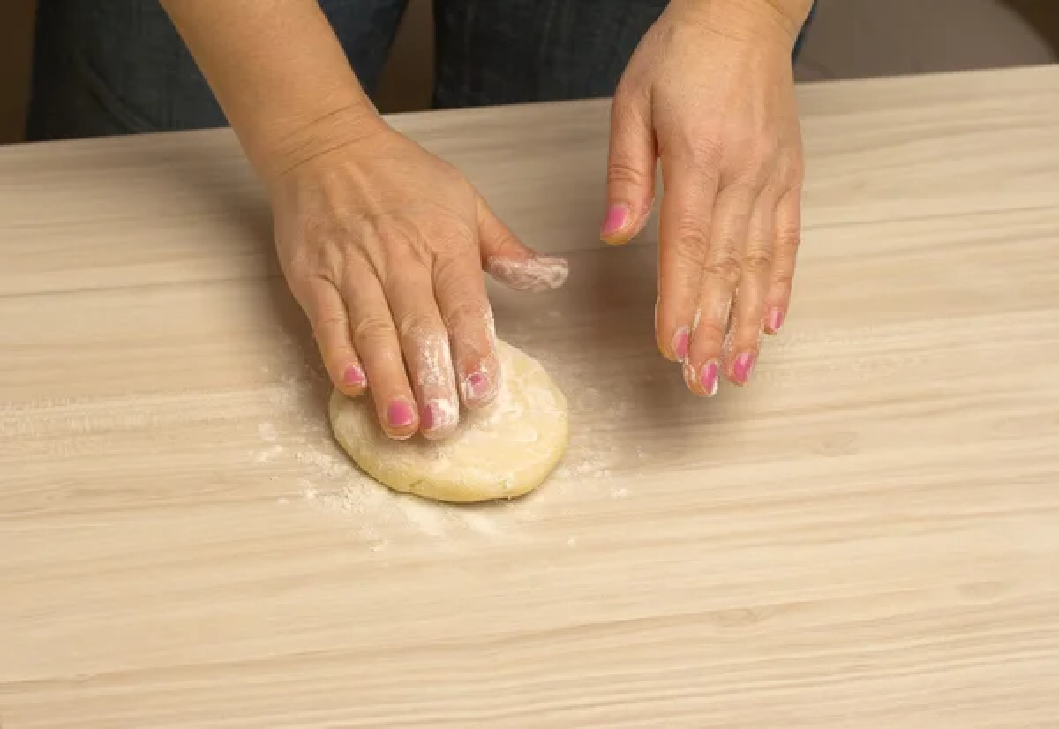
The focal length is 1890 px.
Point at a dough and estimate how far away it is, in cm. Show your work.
Pixel: (473, 445)
Endpoints: (350, 456), (569, 426)
Apparent size = √((569 − 350)² + (456 − 426)²) = 221 px
True size ≈ 12.5 cm
Depth = focal length × true size ÷ apparent size = 1890 × 12.5 ÷ 221 = 106.9 cm
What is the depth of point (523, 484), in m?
1.06
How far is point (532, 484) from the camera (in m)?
1.06
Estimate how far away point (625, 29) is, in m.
1.41
